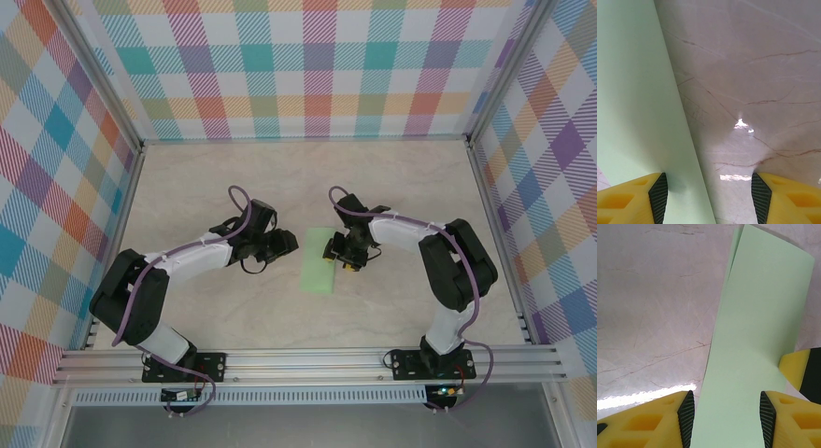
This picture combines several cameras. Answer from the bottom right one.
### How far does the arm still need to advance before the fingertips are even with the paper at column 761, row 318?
roughly 0.106 m

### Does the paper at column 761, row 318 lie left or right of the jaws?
right

